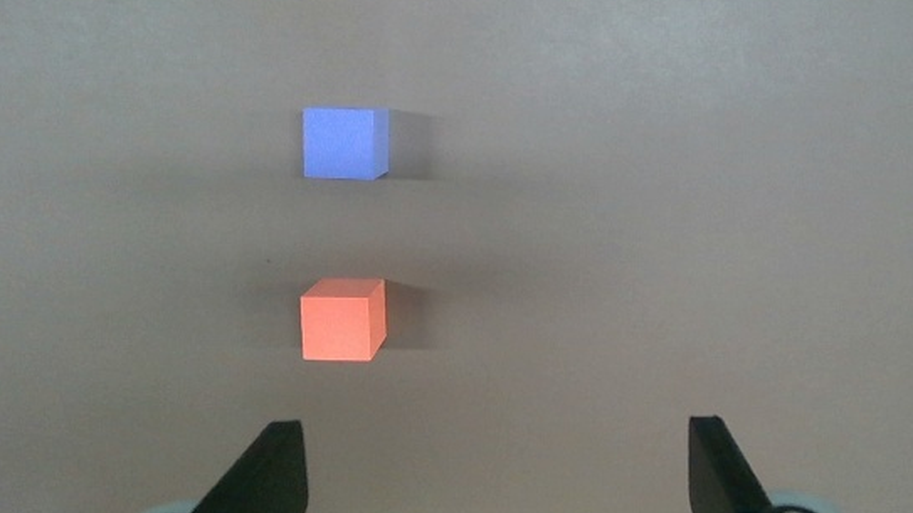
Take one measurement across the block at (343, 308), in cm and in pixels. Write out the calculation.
Physical size ≈ 7.8 cm
Endpoints: (343, 278), (343, 360)
Apparent size = 360 - 278 = 82 px
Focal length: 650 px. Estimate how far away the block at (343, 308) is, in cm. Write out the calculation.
Depth = focal length × physical size / apparent size = 650 × 7.8 / 82 = 61.8 cm
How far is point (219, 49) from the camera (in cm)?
60.5
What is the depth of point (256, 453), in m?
0.13
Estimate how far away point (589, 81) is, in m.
0.60
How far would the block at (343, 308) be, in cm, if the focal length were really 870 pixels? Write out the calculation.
Depth = focal length × physical size / apparent size = 870 × 7.8 / 82 = 82.8 cm
